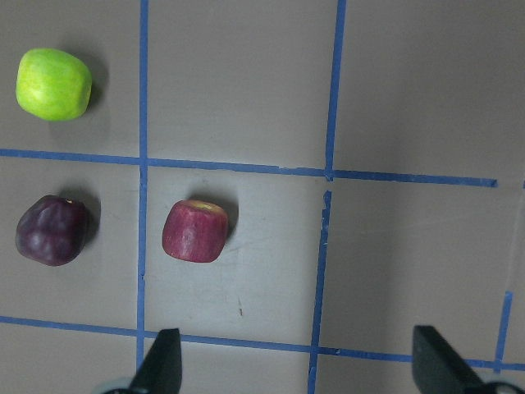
To centre the maroon apple located at column 52, row 231 in a zoomed-in view, which direction should the view window pan, right or left?
=> left
If the red apple located at column 195, row 232 is tapped gently on its right side as the camera sees it, so it shifts a bit, are the green apple located at column 53, row 84 and the red apple located at column 195, row 232 closer together or further apart afterwards?
=> closer together
After turning the printed photo 180 degrees, which side of the red apple located at column 195, row 232 is the maroon apple located at column 52, row 231 on, left or right?
=> right
To back away from the green apple located at column 53, row 84, should the gripper move toward the left or right side of the image?
=> right
